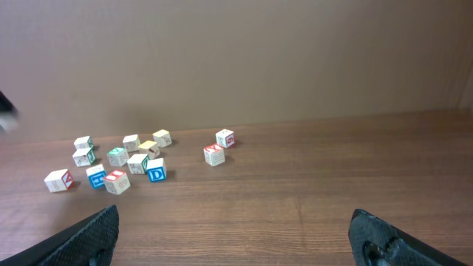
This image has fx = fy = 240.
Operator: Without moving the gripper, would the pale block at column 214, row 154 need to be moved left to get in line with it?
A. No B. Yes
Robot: A
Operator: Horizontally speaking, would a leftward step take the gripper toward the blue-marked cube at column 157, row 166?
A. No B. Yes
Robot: B
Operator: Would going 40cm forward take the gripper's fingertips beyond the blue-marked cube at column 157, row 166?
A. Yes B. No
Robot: A
